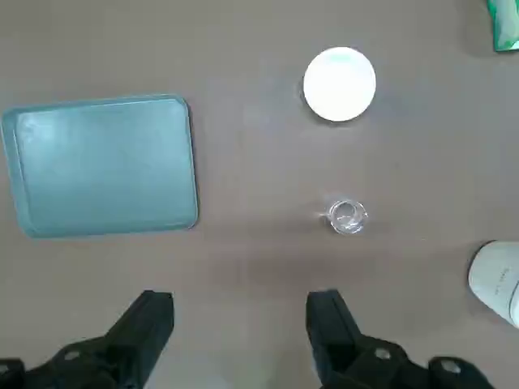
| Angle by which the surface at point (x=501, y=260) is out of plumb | 6° |
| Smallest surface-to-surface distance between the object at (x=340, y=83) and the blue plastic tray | 209 millimeters |
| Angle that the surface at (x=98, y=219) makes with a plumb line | 89° |
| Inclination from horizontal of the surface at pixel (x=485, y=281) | 84° |
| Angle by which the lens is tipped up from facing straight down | 7° |
